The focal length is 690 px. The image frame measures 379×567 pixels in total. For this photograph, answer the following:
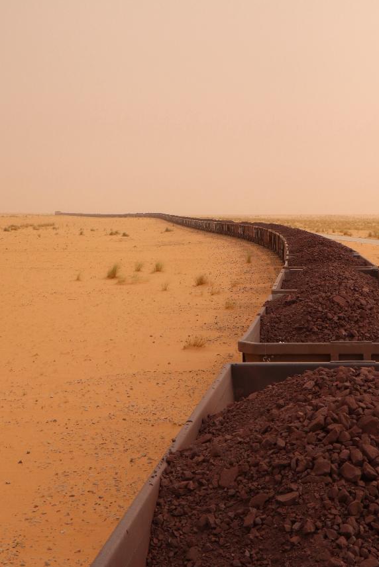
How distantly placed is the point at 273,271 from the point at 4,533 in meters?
16.0

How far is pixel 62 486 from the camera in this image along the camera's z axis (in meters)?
5.14

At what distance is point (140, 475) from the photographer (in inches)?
209

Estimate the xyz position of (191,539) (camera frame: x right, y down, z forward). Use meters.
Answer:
(0.01, 1.20, 3.28)

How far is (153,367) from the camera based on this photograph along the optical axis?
28.8ft

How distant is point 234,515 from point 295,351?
9.44 feet

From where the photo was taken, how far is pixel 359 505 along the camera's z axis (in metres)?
3.12

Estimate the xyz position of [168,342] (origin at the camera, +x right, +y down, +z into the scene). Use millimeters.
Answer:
(-310, 878, 10301)

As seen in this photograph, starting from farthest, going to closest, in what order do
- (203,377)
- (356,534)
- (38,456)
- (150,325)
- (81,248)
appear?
(81,248), (150,325), (203,377), (38,456), (356,534)

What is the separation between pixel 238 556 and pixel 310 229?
2279 inches

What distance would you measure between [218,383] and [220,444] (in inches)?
39.9

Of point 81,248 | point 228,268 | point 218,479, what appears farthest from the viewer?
point 81,248

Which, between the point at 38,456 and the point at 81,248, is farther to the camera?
the point at 81,248

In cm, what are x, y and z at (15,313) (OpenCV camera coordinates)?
(-343, 58, 1366)

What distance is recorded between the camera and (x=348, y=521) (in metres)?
3.05

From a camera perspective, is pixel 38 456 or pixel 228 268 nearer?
pixel 38 456

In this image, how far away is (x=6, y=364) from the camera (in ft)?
30.8

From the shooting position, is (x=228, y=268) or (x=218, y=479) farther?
(x=228, y=268)

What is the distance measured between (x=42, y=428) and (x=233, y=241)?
3142 cm

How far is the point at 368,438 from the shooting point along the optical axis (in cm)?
353

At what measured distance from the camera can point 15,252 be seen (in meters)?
29.9

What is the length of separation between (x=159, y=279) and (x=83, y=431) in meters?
12.8

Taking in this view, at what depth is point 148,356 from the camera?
9.46 meters
